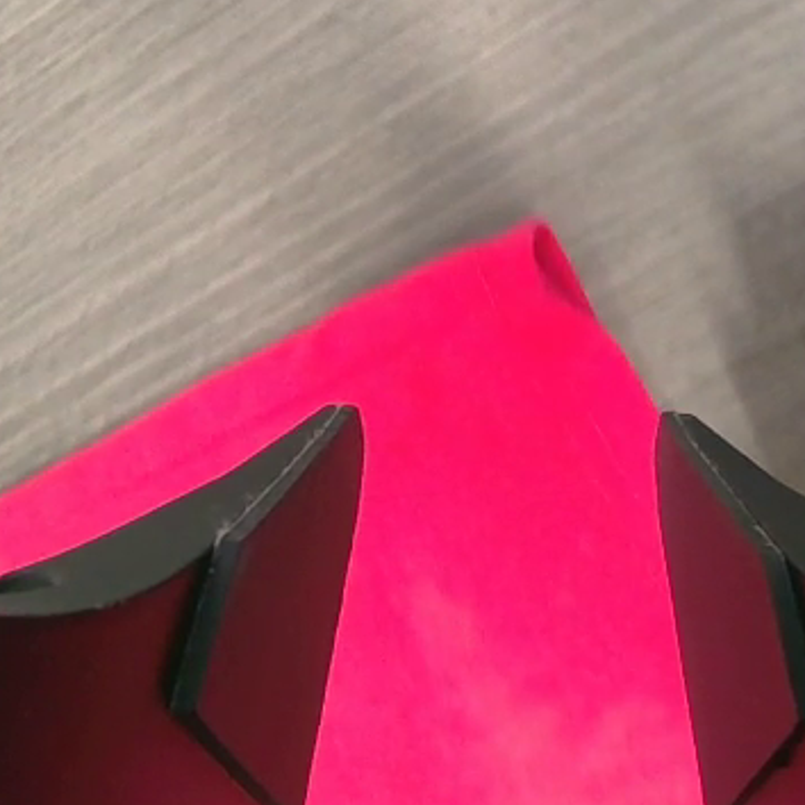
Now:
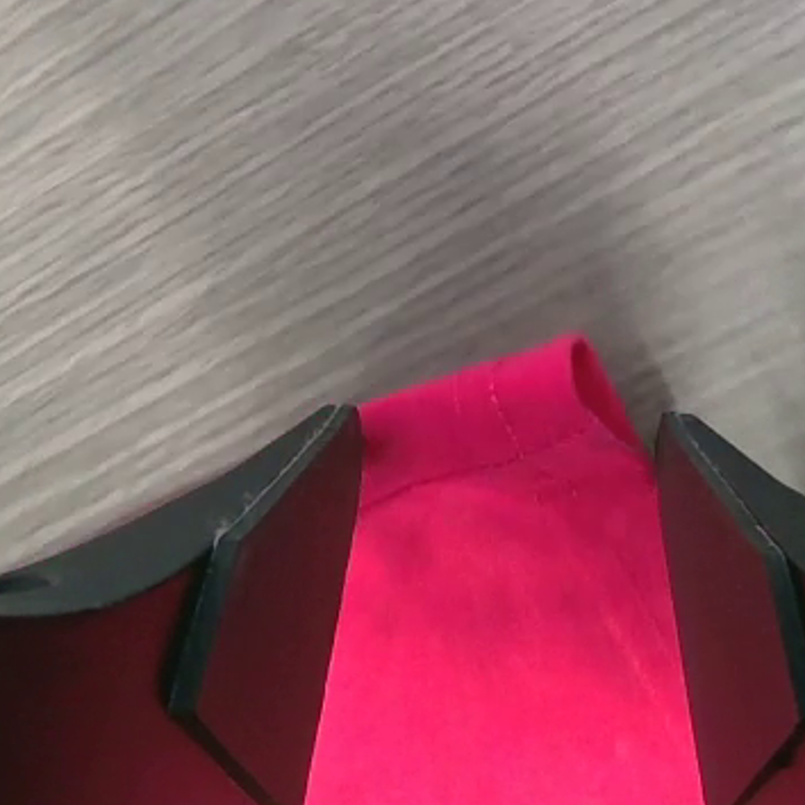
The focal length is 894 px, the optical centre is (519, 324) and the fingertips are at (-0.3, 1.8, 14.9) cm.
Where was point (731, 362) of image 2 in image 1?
[654, 236]
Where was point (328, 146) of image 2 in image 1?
[357, 88]
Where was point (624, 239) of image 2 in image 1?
[572, 147]
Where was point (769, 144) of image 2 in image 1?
[675, 75]
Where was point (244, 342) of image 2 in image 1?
[293, 237]
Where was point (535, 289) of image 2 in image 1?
[508, 187]
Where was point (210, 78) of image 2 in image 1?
[272, 41]
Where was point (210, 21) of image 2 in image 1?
[272, 1]
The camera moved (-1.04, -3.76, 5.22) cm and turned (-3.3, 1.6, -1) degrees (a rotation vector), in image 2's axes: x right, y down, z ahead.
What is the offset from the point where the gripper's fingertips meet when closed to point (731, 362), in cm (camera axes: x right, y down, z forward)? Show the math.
Match in image 1: (654, 236)
Lens distortion: small
With the camera's turn undone = (654, 236) rotated by (3.3, -1.6, 1) degrees = (631, 186)
Parallax in y = 186 - 362 = -176 px
Pixels from centre = 186 - 324 = -138 px
Depth = (focal length * move down - pixels from centre * move ahead) / parallax = (894 * (-3.76) - (-138) * 5.22) / (-176) = (-3361.44 - (-720.36)) / (-176) = -2641.08 / (-176) = 15.0 cm
Right of the camera = (x - centre x) * depth / focal length = (731 - 519) * 15.0 / 894 = 3.6 cm
Down from the camera = (y - centre y) * depth / focal length = (362 - 324) * 15.0 / 894 = 0.6 cm
Offset = (right, down, depth) - fingertips = (3.6, 0.6, 15.0) - (-0.3, 1.8, 14.9) = (3.9, -1.2, 0.1) cm
Would the fingertips close on that exact spot? maybe
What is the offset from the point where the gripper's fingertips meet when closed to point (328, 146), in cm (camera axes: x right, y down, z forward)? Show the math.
Match in image 1: (357, 88)
Lens distortion: small
With the camera's turn undone = (357, 88) rotated by (3.3, -1.6, 1) degrees = (333, 27)
Parallax in y = 27 - 146 = -119 px
Pixels from centre = 27 - 324 = -297 px
Depth = (focal length * move down - pixels from centre * move ahead) / parallax = (894 * (-3.76) - (-297) * 5.22) / (-119) = (-3361.44 - (-1550.34)) / (-119) = -1811.1 / (-119) = 15.2 cm
Right of the camera = (x - centre x) * depth / focal length = (328 - 519) * 15.2 / 894 = -3.2 cm
Down from the camera = (y - centre y) * depth / focal length = (146 - 324) * 15.2 / 894 = -3.0 cm
Offset = (right, down, depth) - fingertips = (-3.2, -3.0, 15.2) - (-0.3, 1.8, 14.9) = (-2.9, -4.8, 0.3) cm
Would the fingertips close on that exact spot? no
